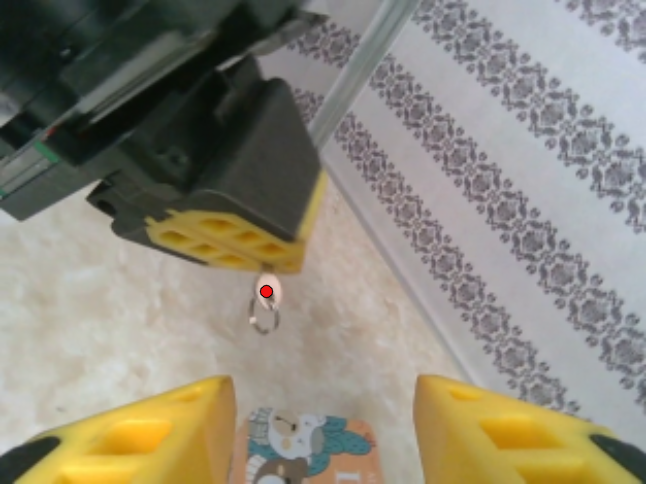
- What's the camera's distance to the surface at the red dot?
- 14.8 cm.
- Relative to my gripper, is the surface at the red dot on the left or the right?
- Left.
